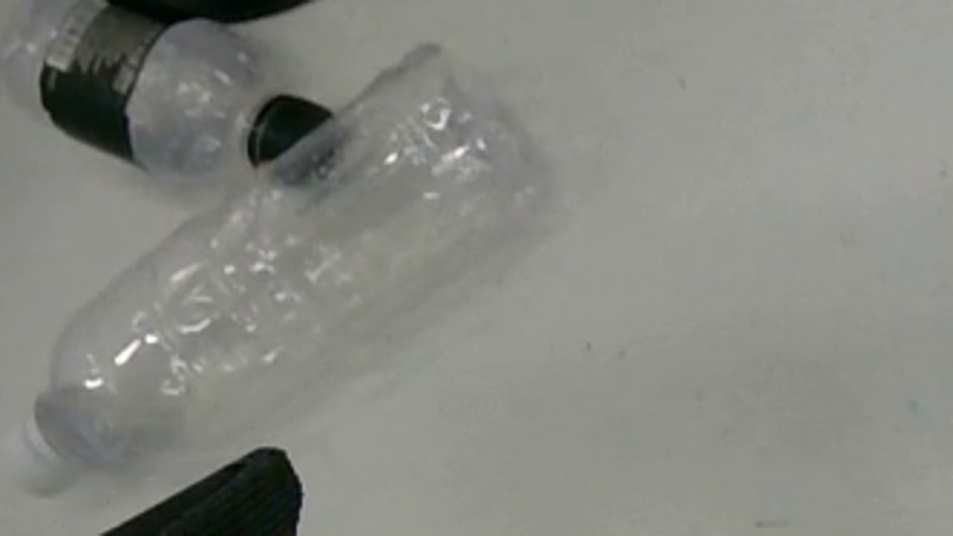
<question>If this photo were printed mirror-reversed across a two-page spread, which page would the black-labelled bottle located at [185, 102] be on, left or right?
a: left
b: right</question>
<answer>b</answer>
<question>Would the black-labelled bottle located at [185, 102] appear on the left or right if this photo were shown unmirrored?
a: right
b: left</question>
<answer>b</answer>
